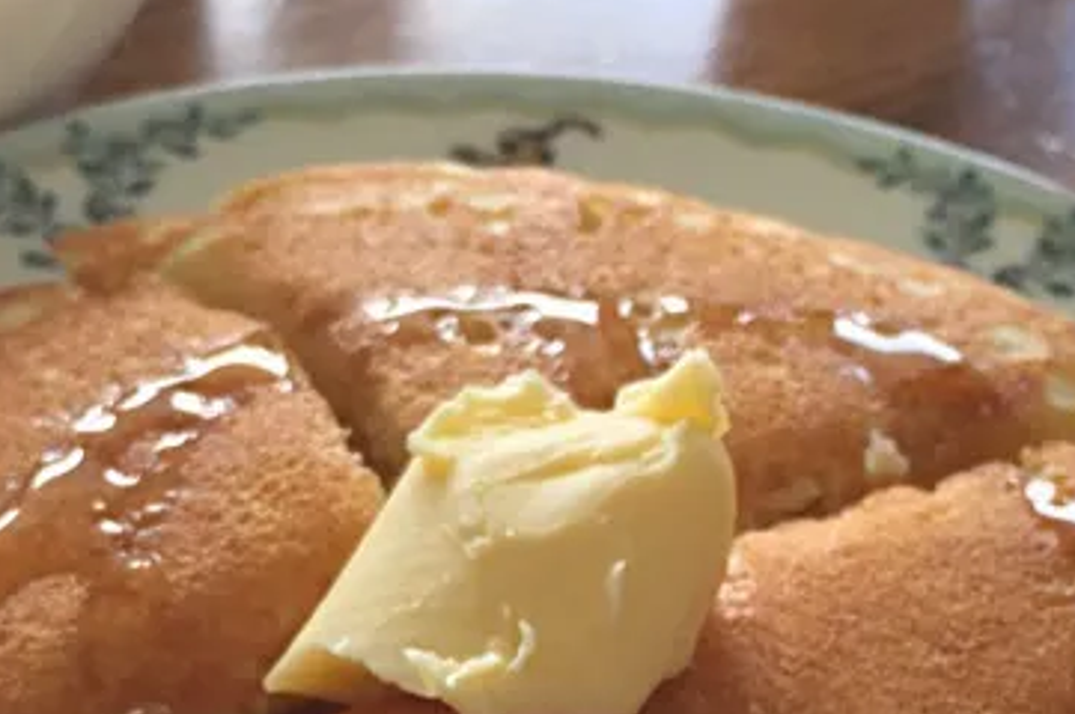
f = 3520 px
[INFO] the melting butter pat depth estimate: 32.0 cm
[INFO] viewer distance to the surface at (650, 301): 36.8 cm
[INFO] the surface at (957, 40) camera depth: 46.1 cm
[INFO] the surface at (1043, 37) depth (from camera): 46.1 cm
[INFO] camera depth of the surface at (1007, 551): 34.5 cm
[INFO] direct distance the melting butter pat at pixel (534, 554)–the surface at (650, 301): 5.6 cm
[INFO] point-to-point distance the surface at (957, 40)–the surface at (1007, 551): 13.4 cm
